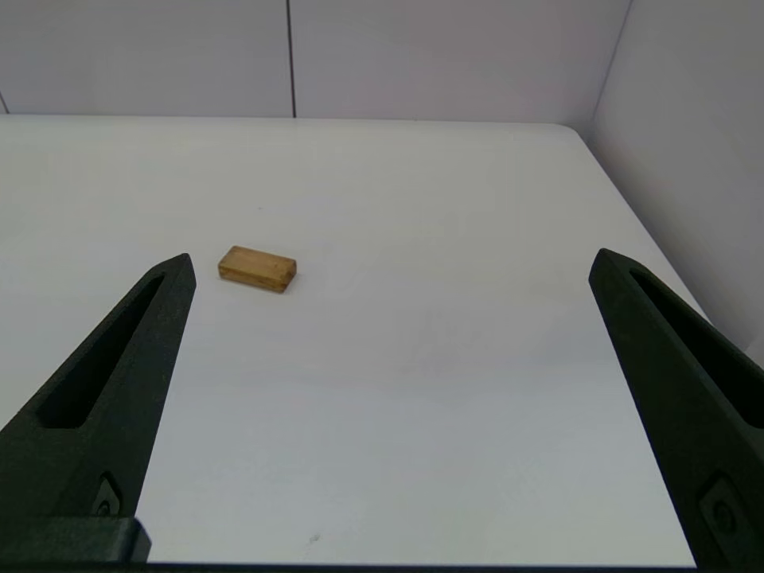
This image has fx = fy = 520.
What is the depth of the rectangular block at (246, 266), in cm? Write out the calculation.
Actual size ≈ 6.0 cm
Endpoints: (221, 260), (293, 278)
Size in the image = √((293 - 221)² + (278 - 260)²) = 74 px
Distance from the camera = focal length · actual size / size in the image = 520 · 6.0 / 74 = 42.2 cm
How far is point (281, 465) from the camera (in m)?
0.285
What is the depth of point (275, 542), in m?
0.253
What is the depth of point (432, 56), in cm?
59.9
